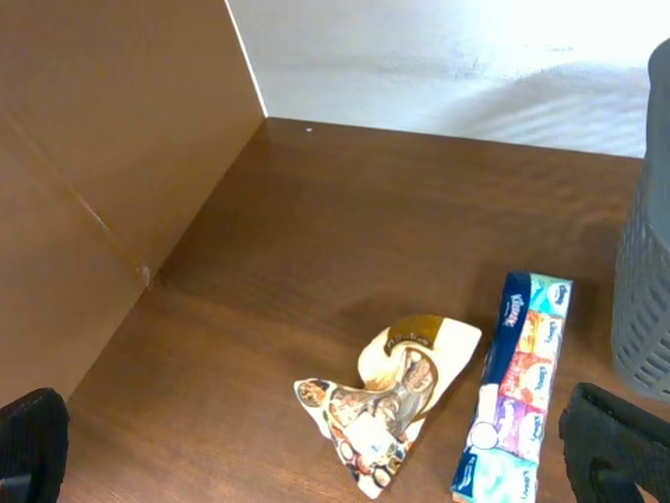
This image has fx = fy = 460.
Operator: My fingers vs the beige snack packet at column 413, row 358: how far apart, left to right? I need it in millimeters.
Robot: Right 89 millimetres
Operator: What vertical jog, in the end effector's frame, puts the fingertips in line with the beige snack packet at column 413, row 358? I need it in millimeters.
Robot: Down 265 millimetres
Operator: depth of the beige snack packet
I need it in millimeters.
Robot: 520 millimetres
